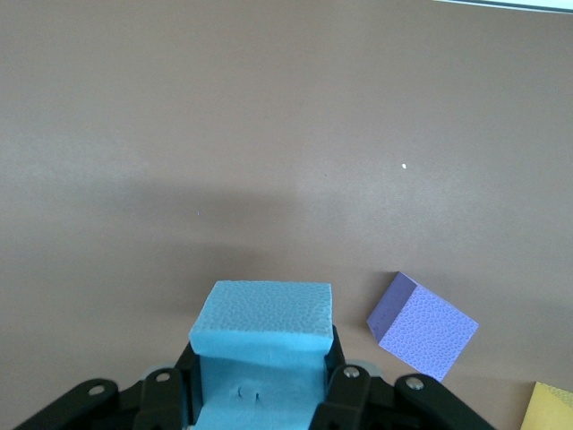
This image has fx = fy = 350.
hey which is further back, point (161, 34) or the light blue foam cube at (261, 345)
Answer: Looks like point (161, 34).
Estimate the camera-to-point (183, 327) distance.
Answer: Somewhere near 354 mm.
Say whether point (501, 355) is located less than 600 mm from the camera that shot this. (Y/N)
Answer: Y
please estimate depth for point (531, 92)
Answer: 326 mm, roughly.
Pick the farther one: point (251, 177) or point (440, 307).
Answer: That's point (251, 177).
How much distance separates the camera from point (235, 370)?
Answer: Maybe 133 mm.
